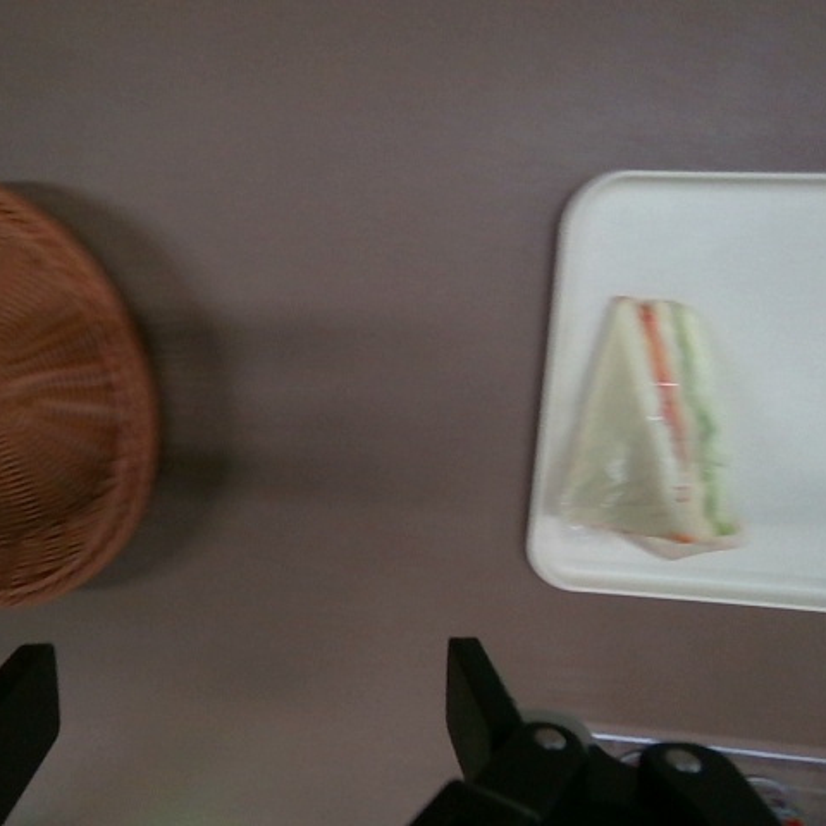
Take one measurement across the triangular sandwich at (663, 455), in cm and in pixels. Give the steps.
Physical span ≈ 14.0 cm
Edge pixels: (635, 543), (703, 335)
Span in the image = √((703 - 635)² + (543 - 335)²) = 219 px
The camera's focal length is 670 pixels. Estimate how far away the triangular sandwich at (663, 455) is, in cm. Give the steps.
Depth = focal length × physical span / span in the image = 670 × 14.0 / 219 = 42.8 cm
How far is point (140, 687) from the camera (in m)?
0.538
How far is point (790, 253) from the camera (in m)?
0.382
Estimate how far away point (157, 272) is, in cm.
44.0
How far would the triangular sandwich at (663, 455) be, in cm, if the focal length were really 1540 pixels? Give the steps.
Depth = focal length × physical span / span in the image = 1540 × 14.0 / 219 = 98.4 cm
